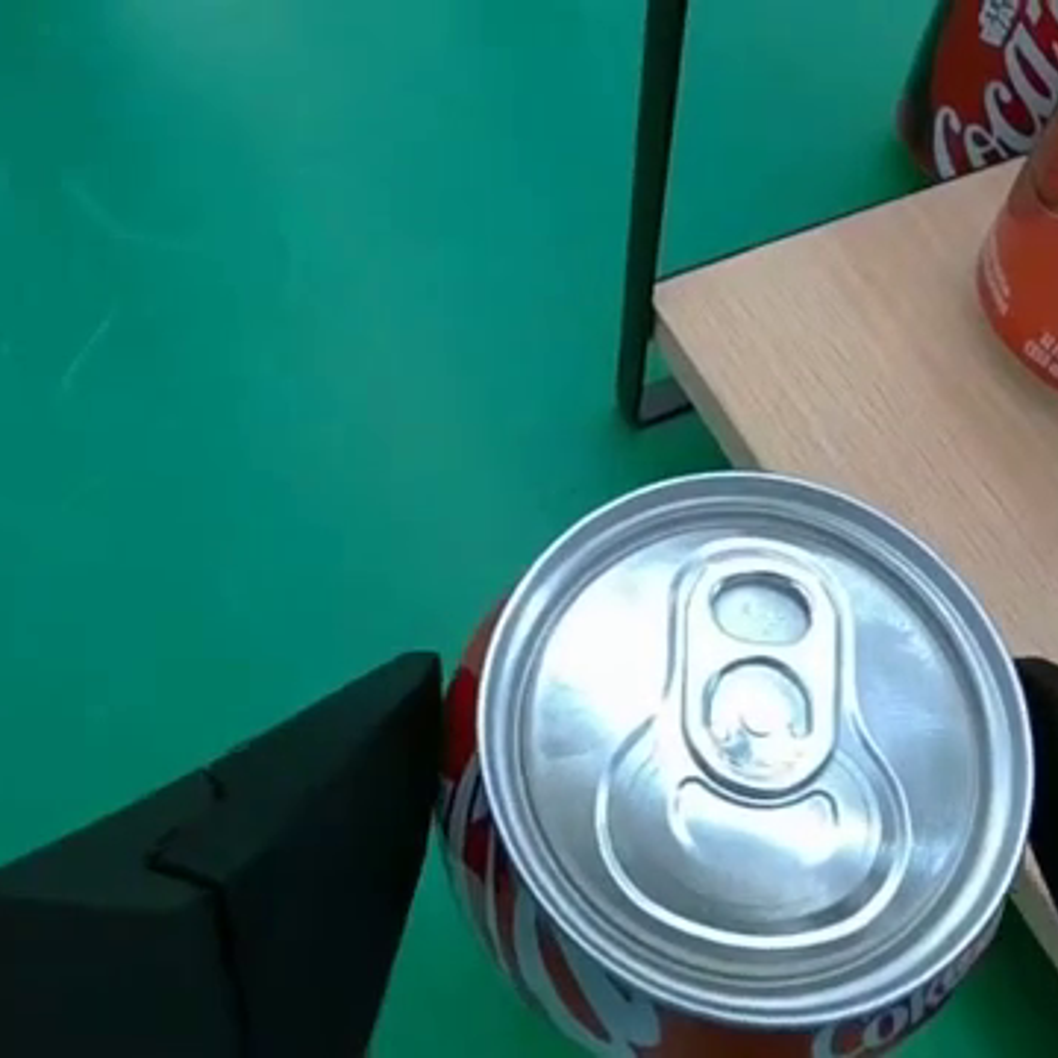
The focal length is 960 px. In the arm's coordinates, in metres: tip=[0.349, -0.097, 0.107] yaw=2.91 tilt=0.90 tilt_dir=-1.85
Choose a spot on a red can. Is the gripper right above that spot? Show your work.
Red can: at (739, 736)
Going straight down, the gripper lands at: (731, 693)
Error right in the picture ≈ -0.004 m
Error up in the picture ≈ -0.013 m
Picture right, in the arm's axes = (cos(yaw), sin(yaw)) = (cos(2.91), sin(2.91)) = (-0.973, 0.230)
Picture up, in the arm's axes = (-sin(yaw), cos(yaw)) = (-0.230, -0.973)
Move = error right × picture right + error up × picture up = -0.004 × (-0.973, 0.230) + (-0.013) × (-0.230, -0.973) = (0.007, 0.012) m
Target = tip + move = (0.349, -0.097) + (0.007, 0.012) = (0.356, -0.085) m
Distance to move = √(0.007² + 0.012²) = 0.014 m
Lined up (within 0.02 m)? 0.014 < 0.02, so yes
